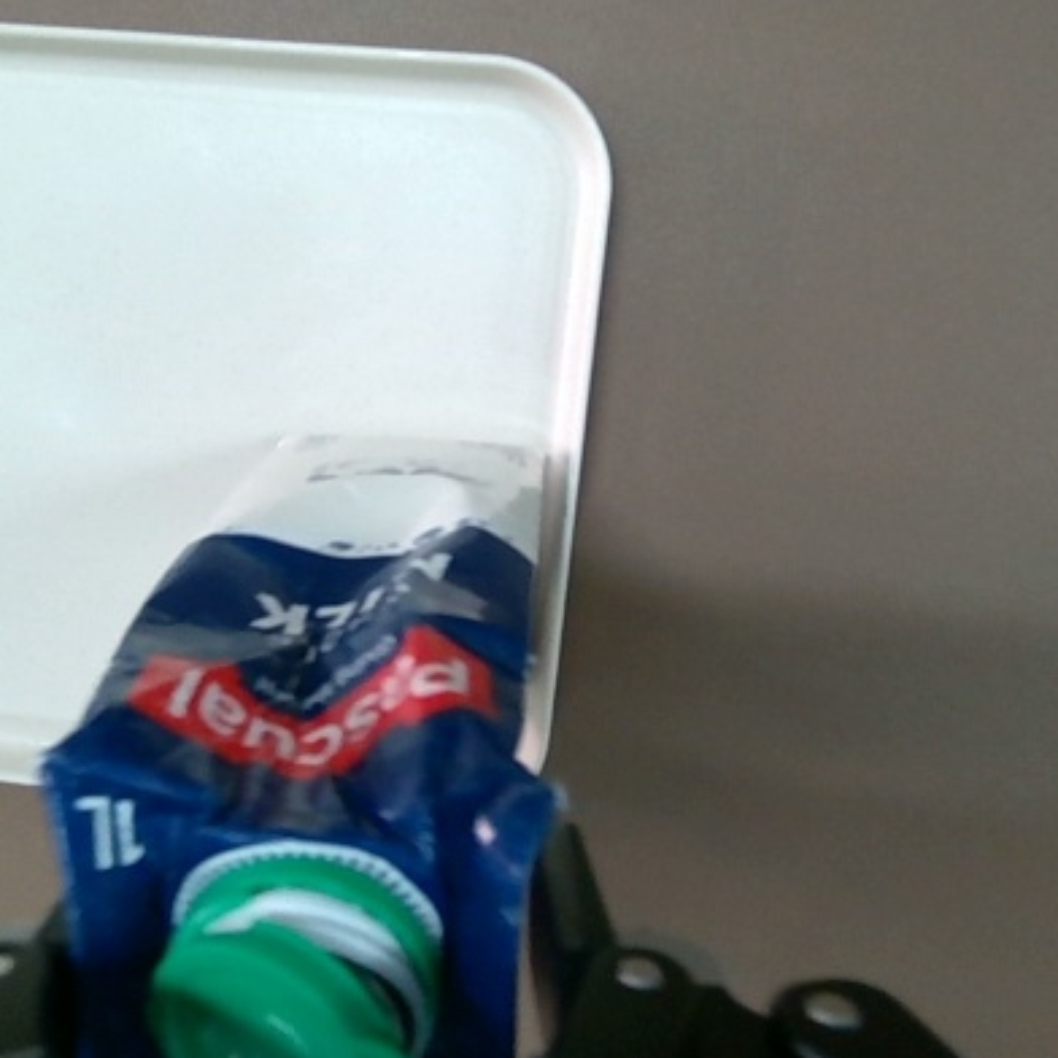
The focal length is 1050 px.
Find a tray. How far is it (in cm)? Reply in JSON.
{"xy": [36, 443], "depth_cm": 31.1}
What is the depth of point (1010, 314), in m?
0.281
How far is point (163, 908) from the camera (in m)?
0.120
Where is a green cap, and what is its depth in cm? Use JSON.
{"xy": [292, 1026], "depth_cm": 10.7}
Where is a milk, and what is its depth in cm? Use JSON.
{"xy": [309, 711], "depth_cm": 13.5}
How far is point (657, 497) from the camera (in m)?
0.297
